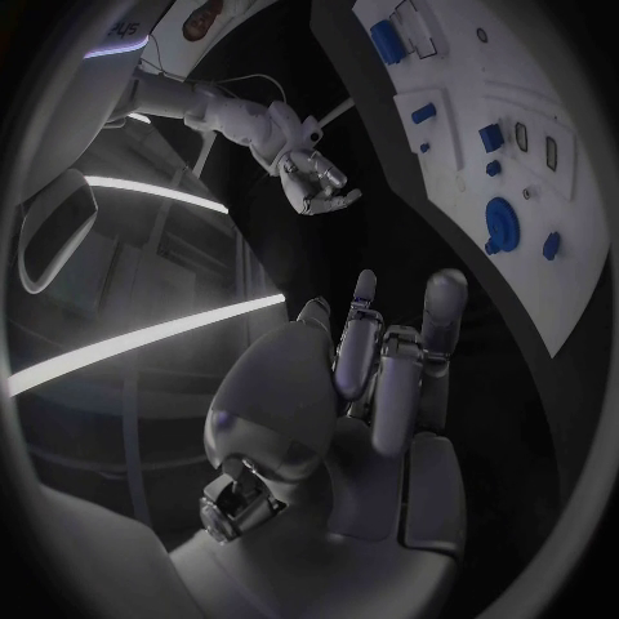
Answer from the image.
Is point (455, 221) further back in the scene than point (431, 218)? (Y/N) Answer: N
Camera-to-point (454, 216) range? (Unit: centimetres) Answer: Close to 26.2 cm.
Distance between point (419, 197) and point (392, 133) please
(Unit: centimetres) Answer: It comes to 16.2 cm.
